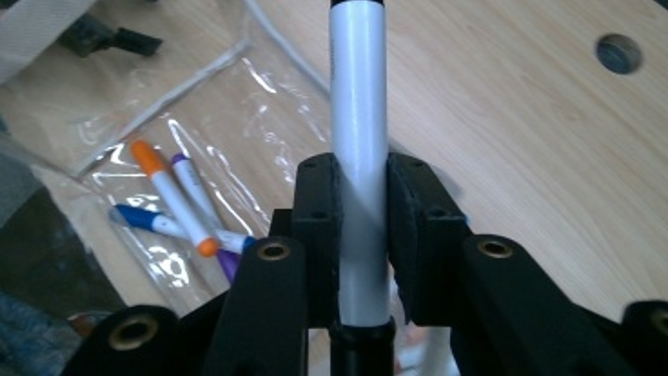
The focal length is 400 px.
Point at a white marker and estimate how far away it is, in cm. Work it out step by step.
Position in the image: (356, 13)
Endpoints: (332, 151), (386, 150)
Size in the image = sqrt((386 - 332)**2 + (151 - 150)**2) = 54 px
Actual size ~ 1.5 cm
Depth = focal length * actual size / size in the image = 400 * 1.5 / 54 = 11.1 cm
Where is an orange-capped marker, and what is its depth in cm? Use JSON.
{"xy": [196, 227], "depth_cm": 31.3}
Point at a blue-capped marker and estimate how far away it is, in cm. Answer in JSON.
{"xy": [149, 220], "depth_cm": 32.1}
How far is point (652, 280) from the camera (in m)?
0.34
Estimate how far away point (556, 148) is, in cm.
37.2
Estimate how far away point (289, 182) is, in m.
0.35
